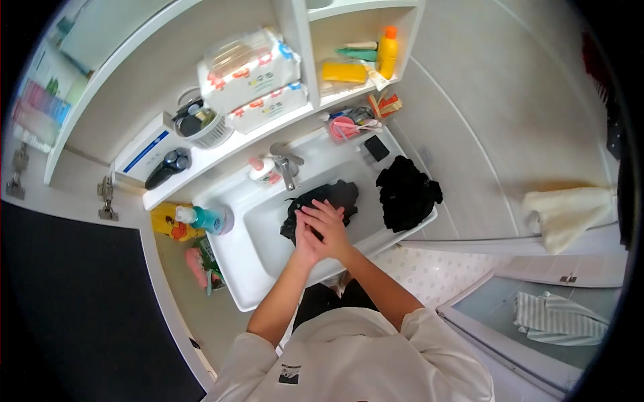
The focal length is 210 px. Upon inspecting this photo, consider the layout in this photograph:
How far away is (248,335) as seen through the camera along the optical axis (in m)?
0.357

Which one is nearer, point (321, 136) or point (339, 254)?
point (339, 254)

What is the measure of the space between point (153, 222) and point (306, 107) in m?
0.650

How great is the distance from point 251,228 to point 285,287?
376 mm

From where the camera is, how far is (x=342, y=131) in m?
0.669

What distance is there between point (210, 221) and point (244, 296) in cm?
30.0

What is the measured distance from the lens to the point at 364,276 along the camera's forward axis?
46.1 cm

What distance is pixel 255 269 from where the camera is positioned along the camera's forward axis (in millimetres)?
709

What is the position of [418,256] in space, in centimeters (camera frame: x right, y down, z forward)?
(76.9, 45.0, 137.4)

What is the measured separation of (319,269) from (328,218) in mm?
287

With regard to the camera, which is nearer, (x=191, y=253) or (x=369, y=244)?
(x=369, y=244)

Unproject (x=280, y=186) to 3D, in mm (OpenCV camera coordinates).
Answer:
(-131, -38, 753)

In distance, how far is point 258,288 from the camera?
67.9 centimetres

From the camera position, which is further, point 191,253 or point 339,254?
point 191,253

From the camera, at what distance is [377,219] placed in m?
0.699

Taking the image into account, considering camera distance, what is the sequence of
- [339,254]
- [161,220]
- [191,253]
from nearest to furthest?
[339,254], [161,220], [191,253]

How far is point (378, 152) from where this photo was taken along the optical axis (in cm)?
72.2

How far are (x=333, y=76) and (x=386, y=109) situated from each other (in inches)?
12.36

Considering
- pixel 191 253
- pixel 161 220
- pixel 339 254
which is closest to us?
pixel 339 254

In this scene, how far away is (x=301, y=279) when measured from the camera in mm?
472

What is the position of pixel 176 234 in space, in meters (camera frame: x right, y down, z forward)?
(-0.568, 0.154, 0.694)

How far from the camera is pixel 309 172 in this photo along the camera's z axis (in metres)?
0.783

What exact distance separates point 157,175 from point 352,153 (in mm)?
668
